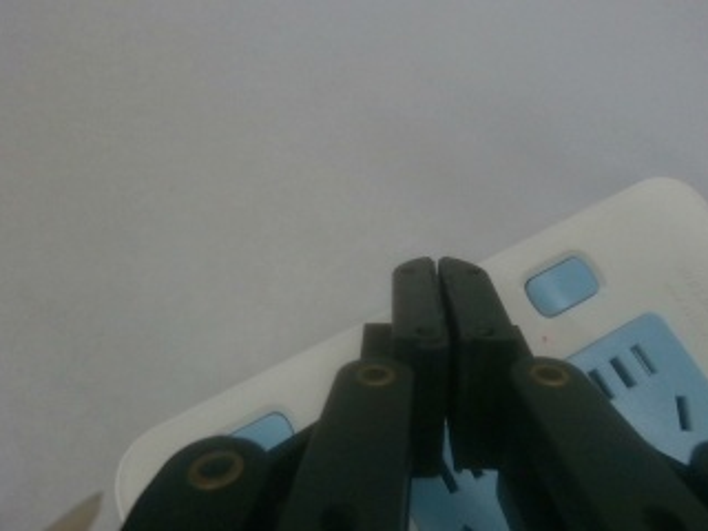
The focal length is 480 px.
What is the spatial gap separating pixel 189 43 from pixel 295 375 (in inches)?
5.75

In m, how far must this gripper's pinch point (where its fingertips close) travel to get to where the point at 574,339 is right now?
0.038

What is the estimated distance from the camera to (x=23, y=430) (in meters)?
0.146

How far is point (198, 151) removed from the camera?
0.176 m

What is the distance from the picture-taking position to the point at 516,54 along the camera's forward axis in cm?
18.3

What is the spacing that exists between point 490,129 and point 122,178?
0.131 meters

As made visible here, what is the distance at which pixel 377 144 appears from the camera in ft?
0.565

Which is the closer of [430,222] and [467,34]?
[430,222]

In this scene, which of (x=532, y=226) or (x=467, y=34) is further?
(x=467, y=34)

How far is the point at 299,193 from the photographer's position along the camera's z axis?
0.549 ft

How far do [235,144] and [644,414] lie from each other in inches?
5.95

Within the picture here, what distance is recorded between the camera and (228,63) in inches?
7.43

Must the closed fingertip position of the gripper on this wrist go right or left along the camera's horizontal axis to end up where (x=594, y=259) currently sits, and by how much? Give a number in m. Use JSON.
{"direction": "right", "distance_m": 0.045}

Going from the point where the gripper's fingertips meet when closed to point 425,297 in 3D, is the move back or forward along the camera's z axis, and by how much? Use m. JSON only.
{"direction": "back", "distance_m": 0.024}

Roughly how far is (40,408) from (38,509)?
0.090ft

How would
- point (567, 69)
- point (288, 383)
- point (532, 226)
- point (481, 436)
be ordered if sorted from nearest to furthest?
point (481, 436), point (288, 383), point (532, 226), point (567, 69)

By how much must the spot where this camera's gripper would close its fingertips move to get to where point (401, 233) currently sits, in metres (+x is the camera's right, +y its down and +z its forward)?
(-0.002, -0.017, 0.049)

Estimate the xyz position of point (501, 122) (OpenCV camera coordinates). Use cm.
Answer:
(5.4, -5.2, 17.2)

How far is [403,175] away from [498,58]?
65mm

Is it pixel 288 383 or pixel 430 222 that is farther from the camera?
pixel 430 222

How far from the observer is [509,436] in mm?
69

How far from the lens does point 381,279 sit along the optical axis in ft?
0.508

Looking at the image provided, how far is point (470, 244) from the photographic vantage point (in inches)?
6.19

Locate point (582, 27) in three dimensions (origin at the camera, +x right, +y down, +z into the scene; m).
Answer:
(0.092, -0.096, 0.186)

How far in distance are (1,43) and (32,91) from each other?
0.096 feet

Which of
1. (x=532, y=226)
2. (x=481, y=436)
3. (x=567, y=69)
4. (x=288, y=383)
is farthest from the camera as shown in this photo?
(x=567, y=69)

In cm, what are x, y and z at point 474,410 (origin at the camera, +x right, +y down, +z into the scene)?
(1.9, 2.3, 7.6)
